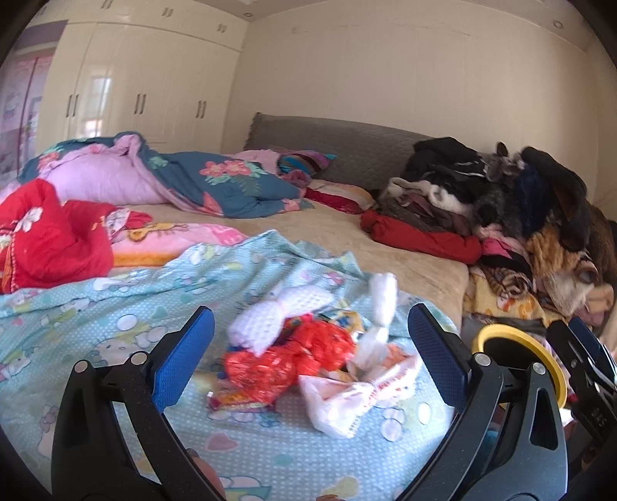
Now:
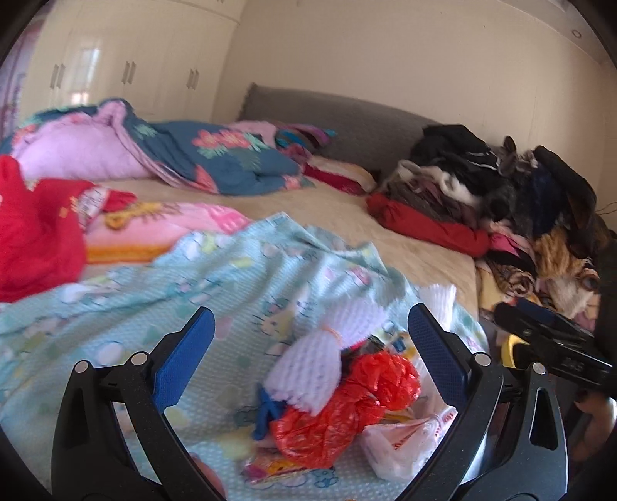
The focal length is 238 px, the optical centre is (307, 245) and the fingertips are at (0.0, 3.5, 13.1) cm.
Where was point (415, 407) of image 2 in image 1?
[361, 376]
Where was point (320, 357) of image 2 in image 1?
[268, 318]
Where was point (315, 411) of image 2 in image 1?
[258, 353]
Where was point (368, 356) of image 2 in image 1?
[306, 322]
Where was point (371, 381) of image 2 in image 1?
[306, 340]
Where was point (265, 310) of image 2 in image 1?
[247, 300]
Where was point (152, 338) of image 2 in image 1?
[161, 314]
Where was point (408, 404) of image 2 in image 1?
[339, 363]
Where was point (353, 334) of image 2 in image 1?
[298, 307]
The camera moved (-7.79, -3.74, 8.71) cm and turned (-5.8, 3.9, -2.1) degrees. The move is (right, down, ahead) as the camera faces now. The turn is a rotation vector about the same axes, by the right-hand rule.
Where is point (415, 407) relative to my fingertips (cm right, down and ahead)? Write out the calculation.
Same point in image 1: (361, 376)
Lens distortion: too large to triangulate
Estimated depth ≈ 20.1 cm
Right of the camera ≈ 12.1 cm
Down from the camera ≈ 18.3 cm
Offset = (right, down, depth) - fingertips = (12.1, 18.3, 20.1) - (0.0, 3.5, 13.1) = (12.1, 14.8, 7.0) cm
Between the fingers? no
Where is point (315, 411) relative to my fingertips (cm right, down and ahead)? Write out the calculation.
Same point in image 1: (258, 353)
Lens distortion: too large to triangulate
Estimated depth ≈ 14.3 cm
Right of the camera ≈ 0.5 cm
Down from the camera ≈ 12.1 cm
Offset = (right, down, depth) - fingertips = (0.5, 12.1, 14.3) - (0.0, 3.5, 13.1) = (0.5, 8.6, 1.2) cm
Between the fingers? no
